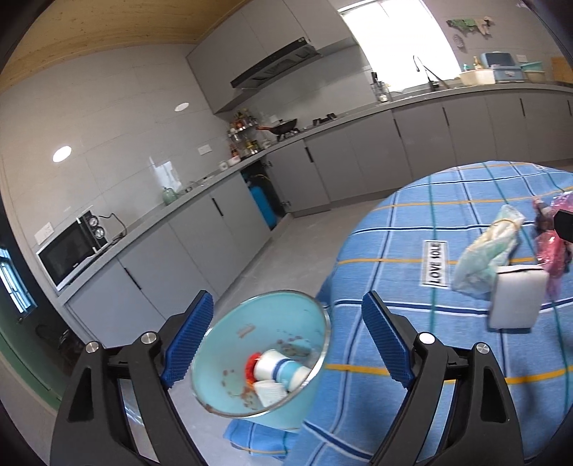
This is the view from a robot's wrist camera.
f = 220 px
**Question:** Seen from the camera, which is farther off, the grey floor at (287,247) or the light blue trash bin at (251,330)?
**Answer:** grey floor

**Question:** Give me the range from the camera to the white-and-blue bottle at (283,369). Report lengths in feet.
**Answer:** 1.1

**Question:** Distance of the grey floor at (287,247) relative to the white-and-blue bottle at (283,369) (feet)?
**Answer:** 5.1

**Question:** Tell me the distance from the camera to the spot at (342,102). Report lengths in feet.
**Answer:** 6.5

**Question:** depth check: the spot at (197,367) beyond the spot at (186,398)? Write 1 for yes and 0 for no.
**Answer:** 0

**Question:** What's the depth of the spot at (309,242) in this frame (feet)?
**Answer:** 5.9

